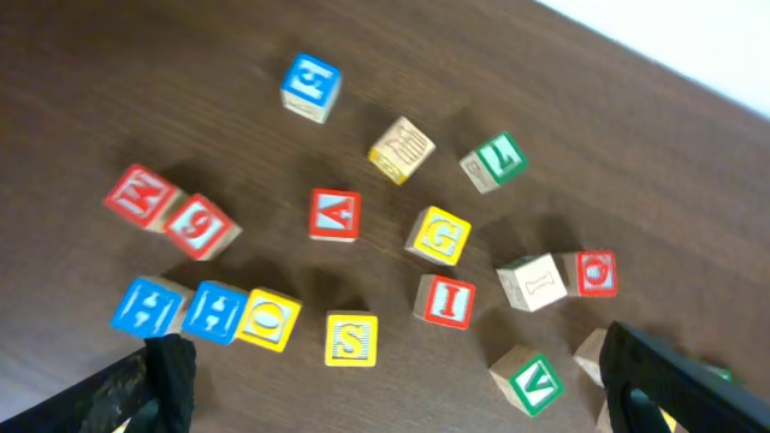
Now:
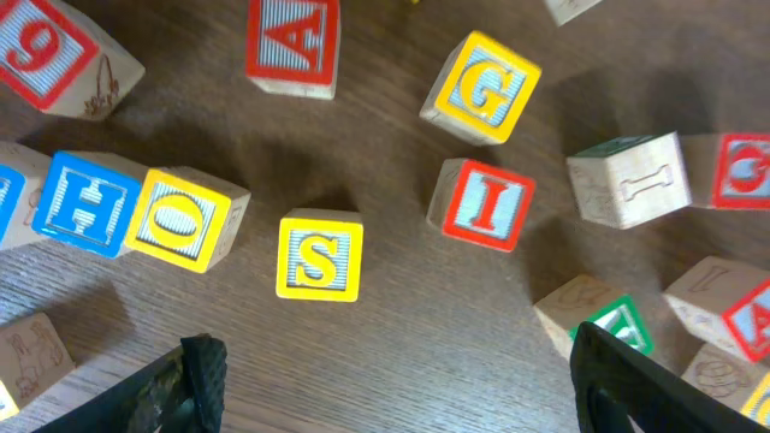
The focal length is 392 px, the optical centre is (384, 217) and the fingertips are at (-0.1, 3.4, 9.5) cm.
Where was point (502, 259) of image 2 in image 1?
[463, 336]
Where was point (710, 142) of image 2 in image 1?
[572, 257]
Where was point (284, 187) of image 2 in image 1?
[323, 297]
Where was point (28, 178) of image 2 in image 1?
[183, 298]
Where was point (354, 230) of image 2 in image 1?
[372, 320]
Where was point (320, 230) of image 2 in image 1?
[351, 321]
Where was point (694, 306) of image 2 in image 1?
[592, 362]
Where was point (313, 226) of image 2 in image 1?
[347, 319]
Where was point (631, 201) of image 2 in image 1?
[533, 294]
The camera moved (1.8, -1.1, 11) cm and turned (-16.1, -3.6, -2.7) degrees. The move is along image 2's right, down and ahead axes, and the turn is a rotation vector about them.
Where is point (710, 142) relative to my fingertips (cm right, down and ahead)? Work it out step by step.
In image 1: (572, 257)
Lens distortion: small
With the camera's turn undone = (572, 257) rotated by (16.1, 3.6, 2.7) degrees = (605, 155)
Disparity in x = 605 - 710 = -105 px
Pixels from centre = 605 - 384 = 221 px
Depth = (focal length · move right - pixels from centre · move ahead) / disparity = (392 · 1.8 - 221 · 11) / (-105) = (705.6 - 2431) / (-105) = -1725.4 / (-105) = 16.4 cm
Right of the camera ≈ 13.8 cm
Down from the camera ≈ -3.2 cm
Offset = (right, down, depth) - fingertips = (13.8, -3.2, 16.4) - (-0.1, 3.4, 9.5) = (13.9, -6.6, 6.9) cm
Between the fingers? no
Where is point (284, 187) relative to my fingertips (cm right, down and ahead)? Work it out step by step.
In image 1: (323, 297)
Lens distortion: small
With the camera's turn undone = (323, 297) rotated by (16.1, 3.6, 2.7) degrees = (348, 183)
Disparity in x = 348 - 284 = 64 px
Pixels from centre = 348 - 384 = -36 px
Depth = (focal length · move right - pixels from centre · move ahead) / disparity = (392 · 1.8 - (-36) · 11) / 64 = (705.6 - (-396)) / 64 = 1101.6 / 64 = 17.2 cm
Right of the camera = (x - centre x) · depth / focal length = (284 - 384) · 17.2 / 392 = -4.4 cm
Down from the camera = (y - centre y) · depth / focal length = (187 - 217) · 17.2 / 392 = -1.3 cm
Offset = (right, down, depth) - fingertips = (-4.4, -1.3, 17.2) - (-0.1, 3.4, 9.5) = (-4.3, -4.7, 7.7) cm
Between the fingers? no
